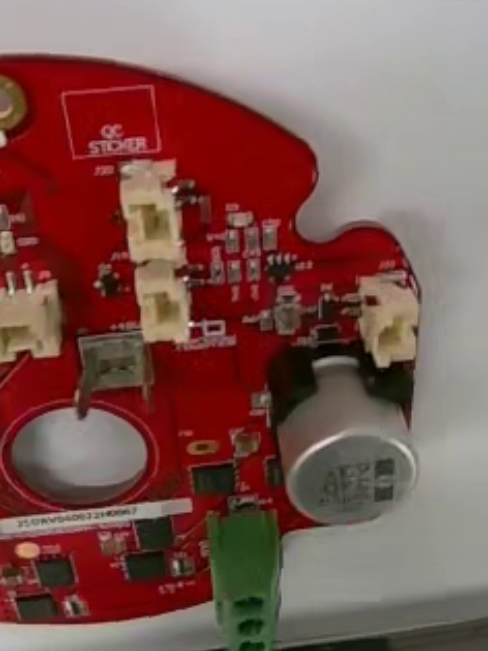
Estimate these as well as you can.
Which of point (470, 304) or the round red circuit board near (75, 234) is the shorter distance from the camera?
round red circuit board near (75, 234)
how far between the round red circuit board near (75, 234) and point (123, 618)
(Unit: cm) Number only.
7.0
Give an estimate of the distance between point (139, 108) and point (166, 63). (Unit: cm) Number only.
1.6
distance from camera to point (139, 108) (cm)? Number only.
8.4
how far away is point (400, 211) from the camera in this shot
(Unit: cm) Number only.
10.9
